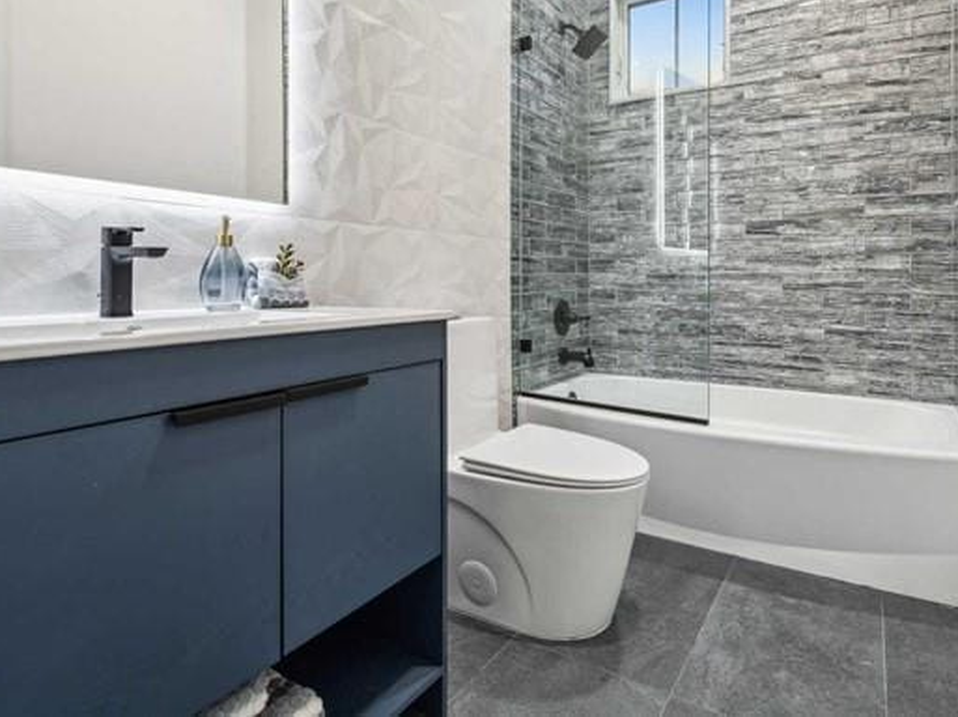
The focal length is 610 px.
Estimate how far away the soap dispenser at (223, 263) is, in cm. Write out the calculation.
Endpoints: (223, 215), (223, 309)
True size ≈ 20.0 cm
Size in the image = 309 - 215 = 94 px
Distance = focal length * true size / size in the image = 610 * 20.0 / 94 = 129.8 cm
